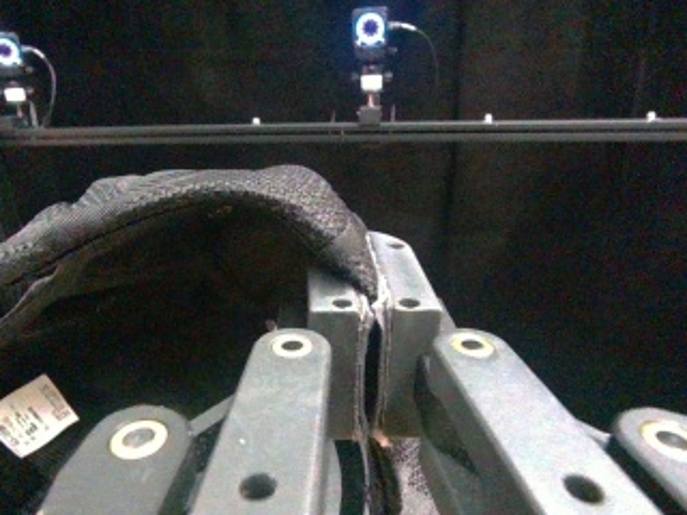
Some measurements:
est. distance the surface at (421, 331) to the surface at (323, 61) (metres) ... 1.071
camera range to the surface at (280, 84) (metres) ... 1.083
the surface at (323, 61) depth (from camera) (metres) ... 1.051
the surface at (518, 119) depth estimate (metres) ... 1.062
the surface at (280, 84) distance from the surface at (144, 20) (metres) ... 0.360
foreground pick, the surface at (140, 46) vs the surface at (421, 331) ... surface at (421, 331)
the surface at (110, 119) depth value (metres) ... 1.164
